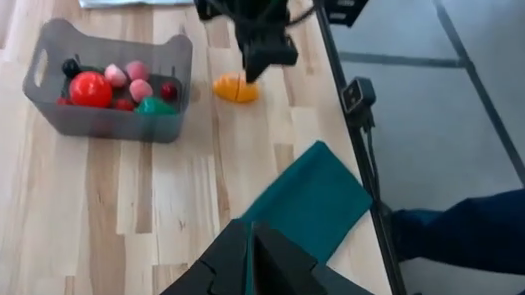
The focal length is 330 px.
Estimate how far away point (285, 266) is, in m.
0.072
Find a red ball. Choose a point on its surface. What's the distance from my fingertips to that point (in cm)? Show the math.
Where the fingertips would meet: at (254, 236), depth ~ 11.0 cm
Red ball: at (89, 89), depth ~ 43.3 cm
Forward = object depth - fingertip depth = 43.3 - 11.0 = 32.3 cm
Right of the fingertips ~ -19.1 cm
Down from the fingertips ~ -14.1 cm
Distance = sqrt(forward**2 + right**2 + down**2) = sqrt(32.3**2 + (-19.1)**2 + (-14.1)**2) = 40.1 cm
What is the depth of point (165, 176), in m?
0.449
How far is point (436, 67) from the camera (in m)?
1.983
